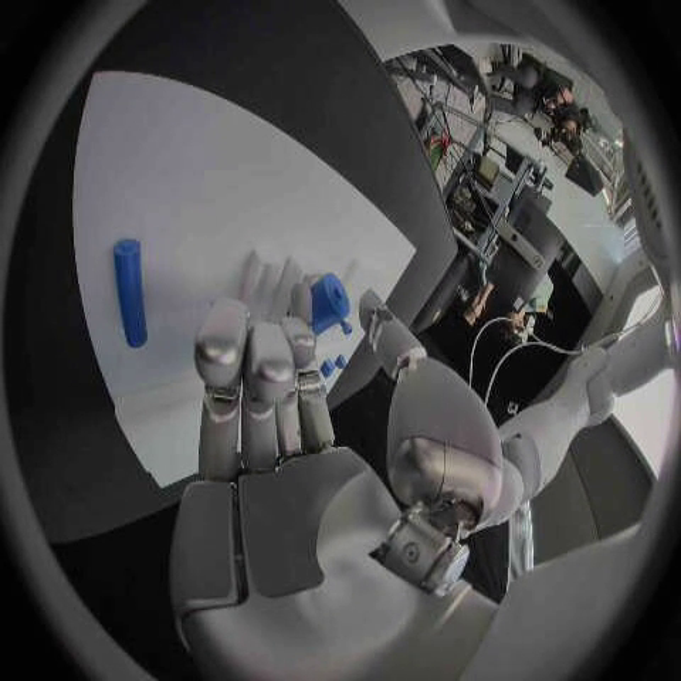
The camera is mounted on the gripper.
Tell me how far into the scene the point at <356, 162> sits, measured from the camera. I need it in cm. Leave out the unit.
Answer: 12.3
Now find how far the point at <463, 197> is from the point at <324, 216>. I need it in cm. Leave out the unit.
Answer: 129.1
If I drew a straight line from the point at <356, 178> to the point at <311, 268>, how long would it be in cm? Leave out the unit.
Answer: 7.4
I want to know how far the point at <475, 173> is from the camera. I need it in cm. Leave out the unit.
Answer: 80.2
